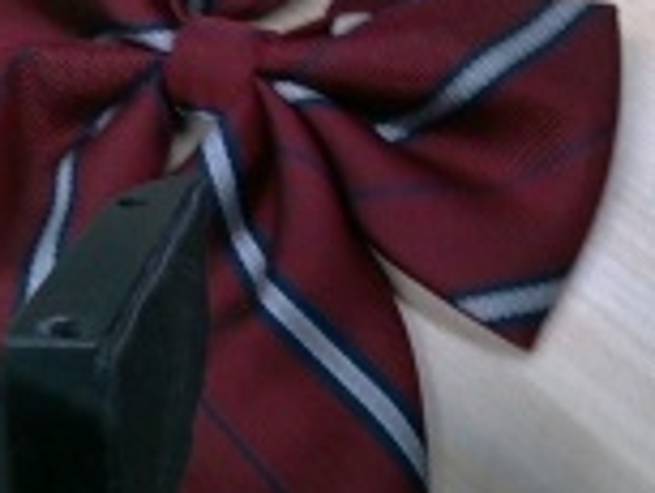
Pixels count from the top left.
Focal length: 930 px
- lens-to-spot at pixel 485,353 distance: 14.3 centimetres
- more distant: the spot at pixel 186,280 or the spot at pixel 443,195: The spot at pixel 443,195
- the spot at pixel 567,62 depth estimate: 14.4 centimetres
- relative depth the spot at pixel 318,15 wrt the spot at pixel 545,357: 2.5 centimetres
